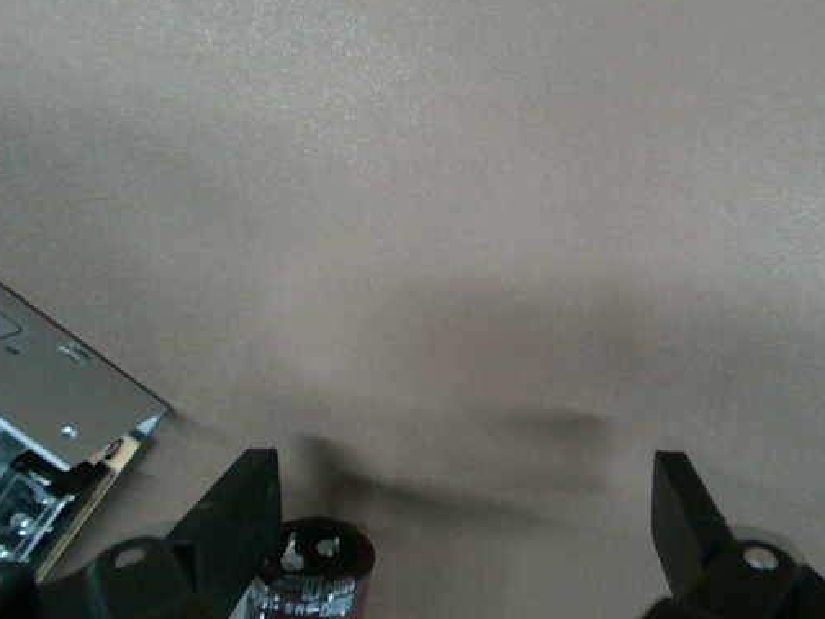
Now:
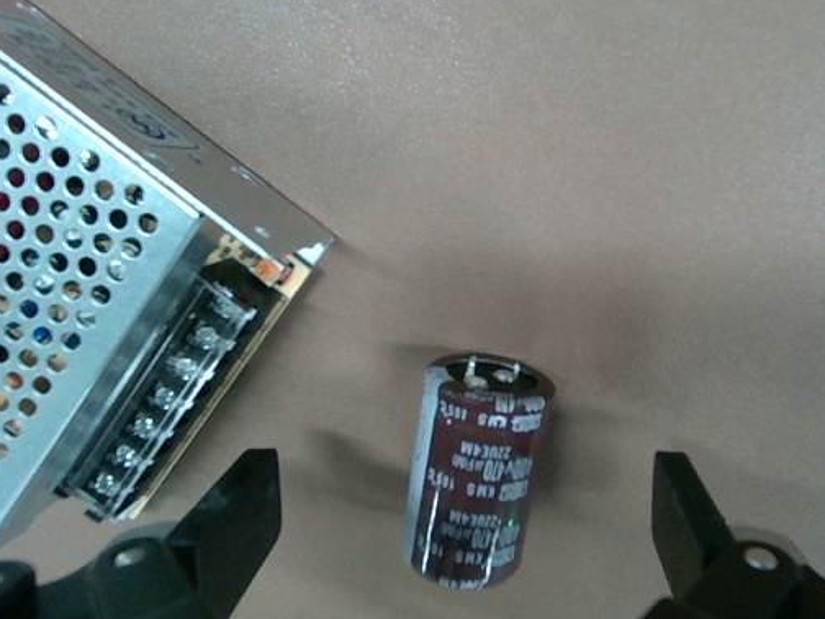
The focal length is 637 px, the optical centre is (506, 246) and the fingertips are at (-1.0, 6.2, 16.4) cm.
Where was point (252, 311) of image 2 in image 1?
[70, 497]
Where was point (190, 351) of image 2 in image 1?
[2, 540]
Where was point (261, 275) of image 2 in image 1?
[77, 463]
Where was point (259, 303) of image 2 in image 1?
[77, 489]
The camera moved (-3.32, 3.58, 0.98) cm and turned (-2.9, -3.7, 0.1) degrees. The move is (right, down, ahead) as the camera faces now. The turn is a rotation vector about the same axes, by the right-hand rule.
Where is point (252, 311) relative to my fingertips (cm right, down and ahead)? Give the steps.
Same point in image 1: (70, 497)
Lens distortion: small
Corrected for the turn = (70, 497) rotated by (2.9, 3.7, -0.1) degrees = (135, 452)
Shift in y = 452 - 311 = 141 px
Pixels from centre = 452 - 246 = 206 px
Depth = (focal length * move down - pixels from centre * move ahead) / shift = (637 * 3.58 - 206 * 0.98) / 141 = (2280.46 - 201.88) / 141 = 2078.58 / 141 = 14.7 cm
Right of the camera = (x - centre x) * depth / focal length = (252 - 506) * 14.7 / 637 = -5.9 cm
Down from the camera = (y - centre y) * depth / focal length = (311 - 246) * 14.7 / 637 = 1.5 cm
Offset = (right, down, depth) - fingertips = (-5.9, 1.5, 14.7) - (-1.0, 6.2, 16.4) = (-4.9, -4.7, -1.7) cm
Between the fingers? no
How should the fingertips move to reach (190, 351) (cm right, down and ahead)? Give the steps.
Same point in image 1: (2, 540)
Lens distortion: small
Corrected for the turn = (2, 540) rotated by (2.9, 3.7, -0.1) degrees = (76, 490)
Shift in y = 490 - 351 = 139 px
Pixels from centre = 490 - 246 = 244 px
Depth = (focal length * move down - pixels from centre * move ahead) / shift = (637 * 3.58 - 244 * 0.98) / 139 = (2280.46 - 239.12) / 139 = 2041.34 / 139 = 14.7 cm
Right of the camera = (x - centre x) * depth / focal length = (190 - 506) * 14.7 / 637 = -7.3 cm
Down from the camera = (y - centre y) * depth / focal length = (351 - 246) * 14.7 / 637 = 2.4 cm
Offset = (right, down, depth) - fingertips = (-7.3, 2.4, 14.7) - (-1.0, 6.2, 16.4) = (-6.3, -3.8, -1.7) cm
Between the fingers? no
